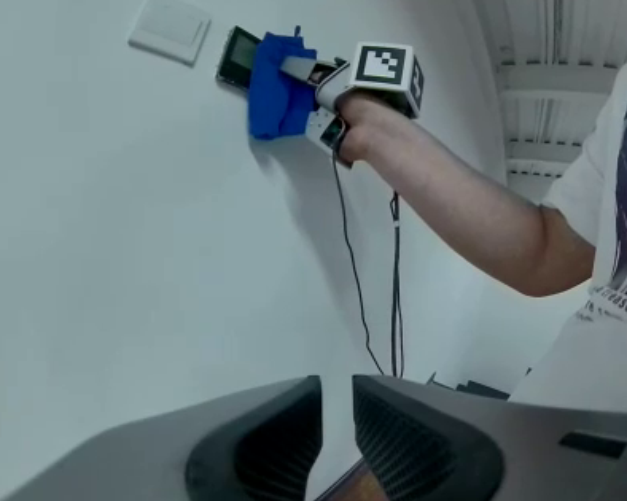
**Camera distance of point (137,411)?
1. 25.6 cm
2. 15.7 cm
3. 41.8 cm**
1

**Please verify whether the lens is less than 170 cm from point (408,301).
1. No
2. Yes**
2

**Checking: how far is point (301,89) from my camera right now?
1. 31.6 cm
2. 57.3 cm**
1

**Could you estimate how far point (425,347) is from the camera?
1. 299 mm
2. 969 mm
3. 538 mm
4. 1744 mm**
2

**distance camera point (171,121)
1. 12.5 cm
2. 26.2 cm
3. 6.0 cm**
2

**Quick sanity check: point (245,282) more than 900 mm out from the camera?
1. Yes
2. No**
2

